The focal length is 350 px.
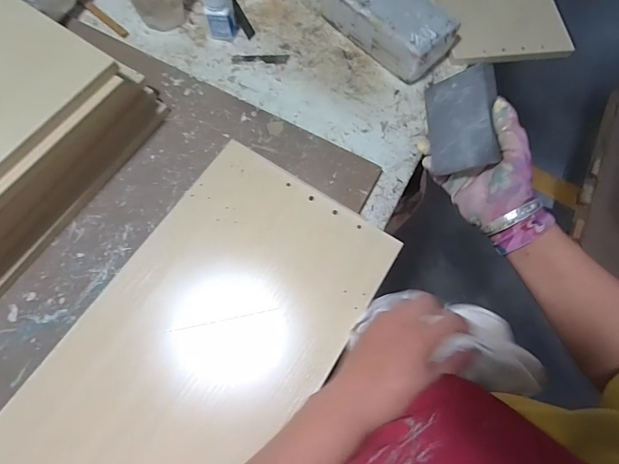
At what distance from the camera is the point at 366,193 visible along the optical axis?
0.476 metres

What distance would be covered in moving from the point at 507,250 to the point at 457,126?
0.138 meters

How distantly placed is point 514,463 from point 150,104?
537 mm

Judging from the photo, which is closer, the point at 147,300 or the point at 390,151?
the point at 147,300

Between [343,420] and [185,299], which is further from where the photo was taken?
[185,299]

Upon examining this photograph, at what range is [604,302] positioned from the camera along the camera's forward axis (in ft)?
1.009

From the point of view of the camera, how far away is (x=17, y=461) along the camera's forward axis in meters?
0.335

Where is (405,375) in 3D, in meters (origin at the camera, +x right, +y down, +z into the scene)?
(0.074, 0.111, 0.276)

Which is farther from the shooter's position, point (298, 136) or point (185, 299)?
point (298, 136)

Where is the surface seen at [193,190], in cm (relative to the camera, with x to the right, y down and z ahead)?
(-13.7, -5.0, 42.5)

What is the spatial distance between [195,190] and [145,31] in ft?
1.163

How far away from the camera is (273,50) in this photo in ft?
1.873

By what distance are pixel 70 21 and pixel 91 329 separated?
0.504 metres

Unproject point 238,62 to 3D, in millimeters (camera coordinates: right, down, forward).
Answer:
(-113, -273, 564)

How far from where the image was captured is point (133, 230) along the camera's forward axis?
0.460 metres

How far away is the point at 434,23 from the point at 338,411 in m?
0.523

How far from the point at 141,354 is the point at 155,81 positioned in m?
0.397

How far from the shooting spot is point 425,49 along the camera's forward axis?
0.501m

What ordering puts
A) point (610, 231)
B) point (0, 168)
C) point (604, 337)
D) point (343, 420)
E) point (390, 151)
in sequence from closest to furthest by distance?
point (343, 420)
point (604, 337)
point (0, 168)
point (390, 151)
point (610, 231)

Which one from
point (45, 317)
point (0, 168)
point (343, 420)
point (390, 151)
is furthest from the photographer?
point (390, 151)

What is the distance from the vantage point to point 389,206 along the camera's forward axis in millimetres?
485

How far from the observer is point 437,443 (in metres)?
0.210

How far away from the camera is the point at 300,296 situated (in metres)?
0.380
